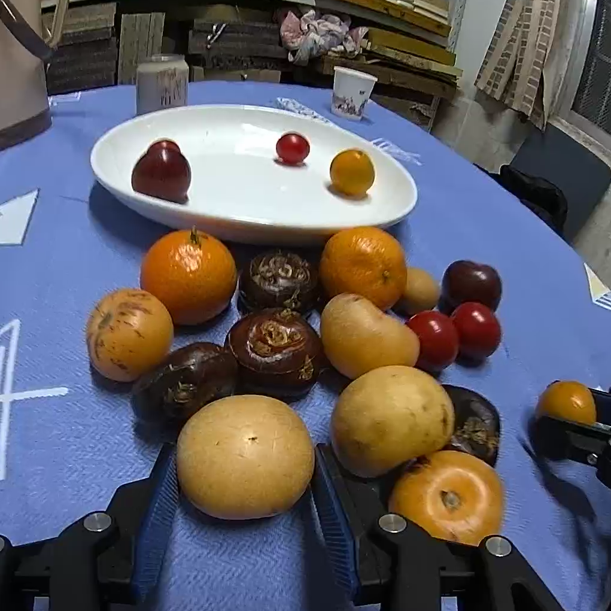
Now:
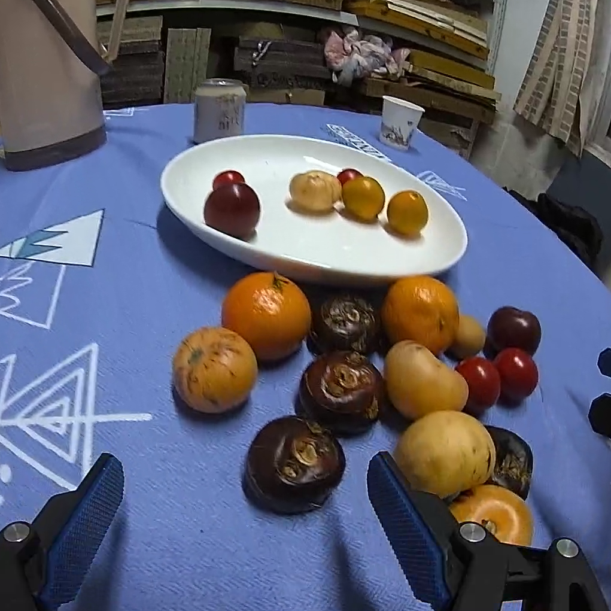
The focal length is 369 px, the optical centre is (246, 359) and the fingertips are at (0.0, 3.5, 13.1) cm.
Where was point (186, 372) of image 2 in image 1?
[94, 337]
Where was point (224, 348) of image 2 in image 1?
[131, 308]
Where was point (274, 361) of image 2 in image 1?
[199, 324]
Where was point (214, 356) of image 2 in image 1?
[121, 316]
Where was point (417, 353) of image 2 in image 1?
[355, 305]
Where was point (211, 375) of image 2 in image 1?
[116, 337]
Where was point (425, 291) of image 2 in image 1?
[365, 240]
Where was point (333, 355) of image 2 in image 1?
[260, 312]
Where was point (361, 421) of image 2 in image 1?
[295, 384]
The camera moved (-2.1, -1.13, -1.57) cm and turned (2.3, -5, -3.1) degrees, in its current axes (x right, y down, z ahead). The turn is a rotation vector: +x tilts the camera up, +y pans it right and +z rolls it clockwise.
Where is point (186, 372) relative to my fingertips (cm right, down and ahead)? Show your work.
In image 1: (94, 337)
Lens distortion: too large to triangulate
Estimated depth ≈ 15.5 cm
Right of the camera = (x - centre x) · depth / focal length = (186 - 246) · 15.5 / 369 = -2.5 cm
Down from the camera = (y - centre y) · depth / focal length = (372 - 359) · 15.5 / 369 = 0.5 cm
From the fingertips = (right, down, depth) - fingertips = (-2.5, 0.5, 15.5) - (0.0, 3.5, 13.1) = (-2.5, -3.0, 2.4) cm
Between the fingers? no
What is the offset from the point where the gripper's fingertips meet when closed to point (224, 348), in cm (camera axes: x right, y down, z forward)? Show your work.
In image 1: (131, 308)
Lens distortion: small
With the camera's turn undone = (131, 308) rotated by (-2.3, 5, 3.1) degrees = (168, 319)
Shift in x = 168 - 224 = -56 px
Pixels from centre = 168 - 246 = -78 px
Depth = (focal length · move right - pixels from centre · move ahead) / shift = (369 · (-2.1) - (-78) · (-1.57)) / (-56) = (-774.9 - 122.46) / (-56) = -897.36 / (-56) = 16.0 cm
Right of the camera = (x - centre x) · depth / focal length = (224 - 246) · 16.0 / 369 = -1.0 cm
Down from the camera = (y - centre y) · depth / focal length = (348 - 359) · 16.0 / 369 = -0.5 cm
From the fingertips = (right, down, depth) - fingertips = (-1.0, -0.5, 16.0) - (0.0, 3.5, 13.1) = (-1.0, -4.0, 2.9) cm
Between the fingers? no
